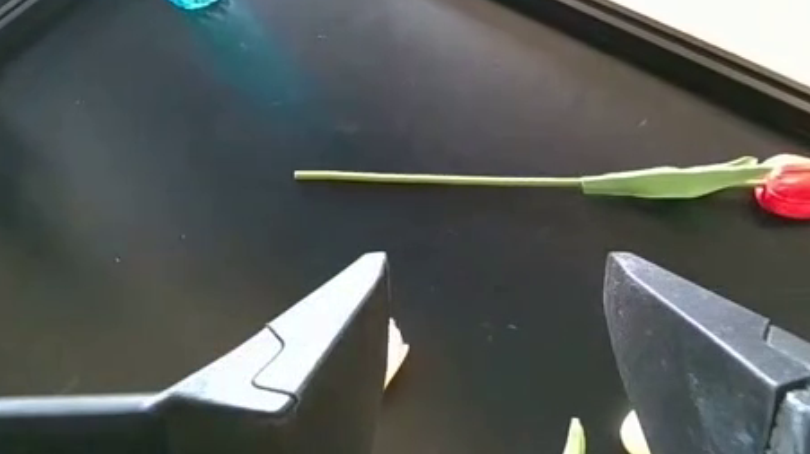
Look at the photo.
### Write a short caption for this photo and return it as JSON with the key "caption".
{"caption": "A red tulip lying on a dark surface in front of an open gripper"}

### What side-to-side motion aligns the claw with the red tulip at pixel (794, 187)? Round it.
To line the gripper up with the red tulip at pixel (794, 187), it needs to move 7 inches right.

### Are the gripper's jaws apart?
Yes, they're apart.

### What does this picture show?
A gripper's two jaws are open over a dark surface where a red flower with a long green stem is lying, with part of a shiny blue object at the top edge.

